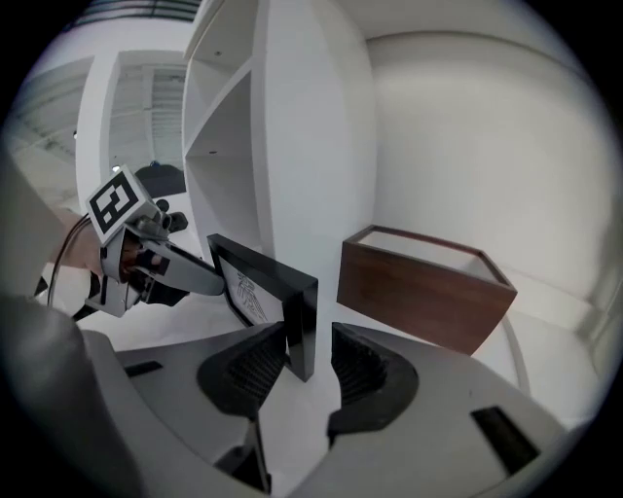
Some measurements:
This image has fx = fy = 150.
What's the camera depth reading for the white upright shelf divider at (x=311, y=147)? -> 0.100 m
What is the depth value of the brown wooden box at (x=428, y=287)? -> 0.125 m
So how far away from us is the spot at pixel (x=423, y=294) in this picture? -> 0.130 m
